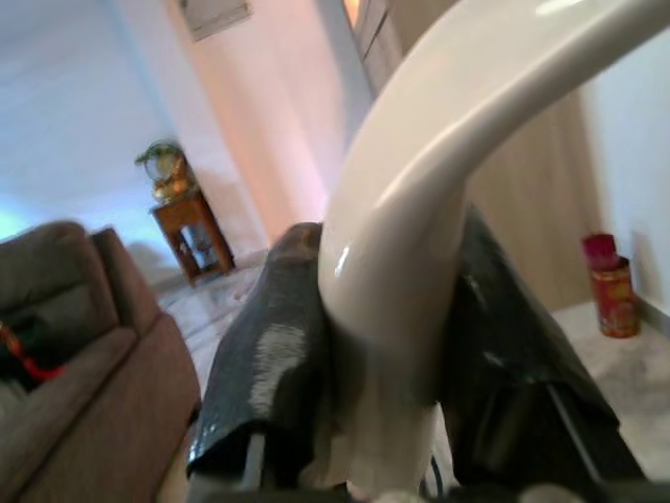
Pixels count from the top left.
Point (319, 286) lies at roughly 6.9cm from the camera.
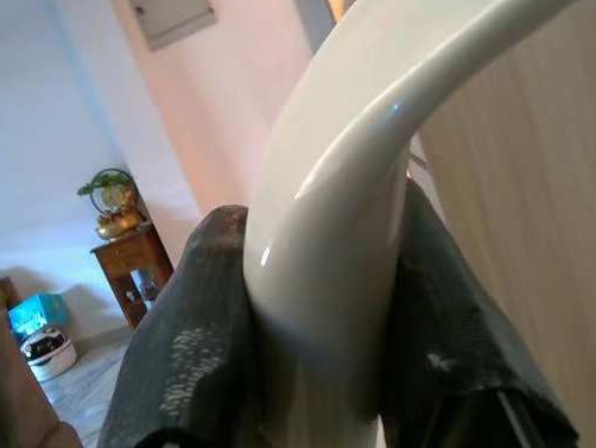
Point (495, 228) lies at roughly 97.1cm from the camera.
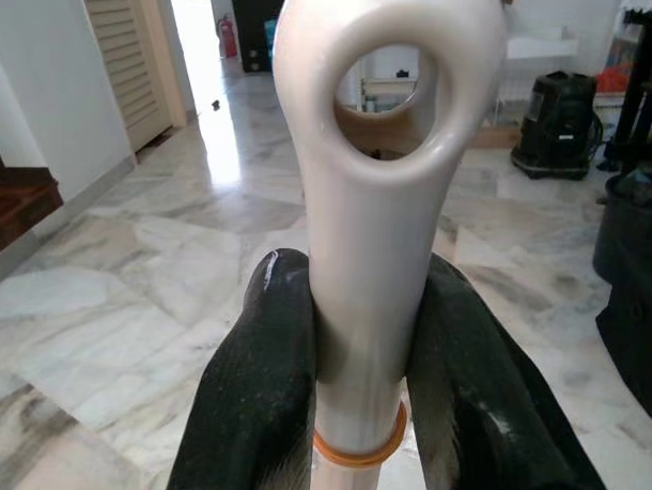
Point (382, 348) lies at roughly 8.0cm from the camera.
